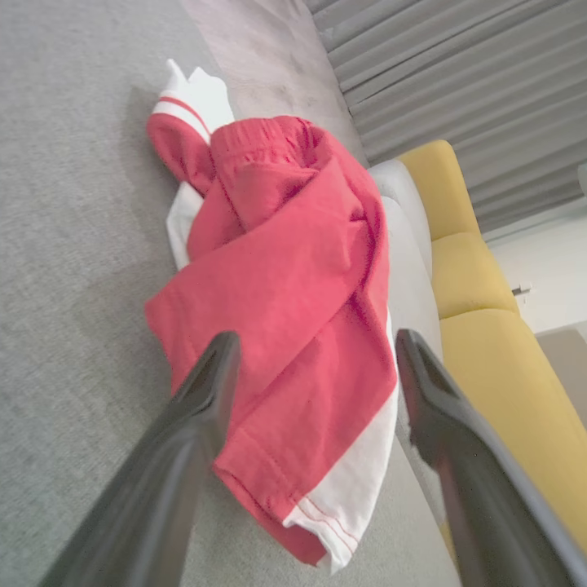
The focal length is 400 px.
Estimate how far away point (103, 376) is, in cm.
15.5
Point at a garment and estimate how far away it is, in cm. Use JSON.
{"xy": [284, 278], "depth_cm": 16.2}
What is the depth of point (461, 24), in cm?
294.9
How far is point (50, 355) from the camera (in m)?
0.140
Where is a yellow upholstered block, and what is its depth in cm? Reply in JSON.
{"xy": [497, 365], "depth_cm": 127.9}
